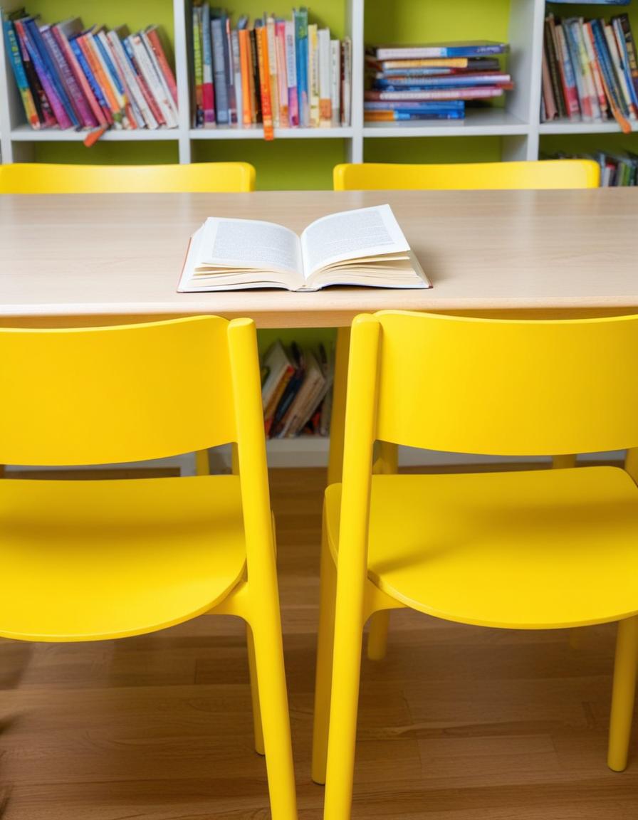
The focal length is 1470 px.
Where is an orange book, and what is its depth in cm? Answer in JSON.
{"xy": [265, 82], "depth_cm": 282.0}
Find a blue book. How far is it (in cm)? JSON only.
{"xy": [302, 64], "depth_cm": 282.1}
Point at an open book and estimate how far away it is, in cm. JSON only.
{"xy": [302, 254], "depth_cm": 193.9}
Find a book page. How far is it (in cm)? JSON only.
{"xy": [351, 237], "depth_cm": 192.9}
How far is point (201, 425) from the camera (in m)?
1.679
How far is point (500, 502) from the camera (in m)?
1.923
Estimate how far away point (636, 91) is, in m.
2.893
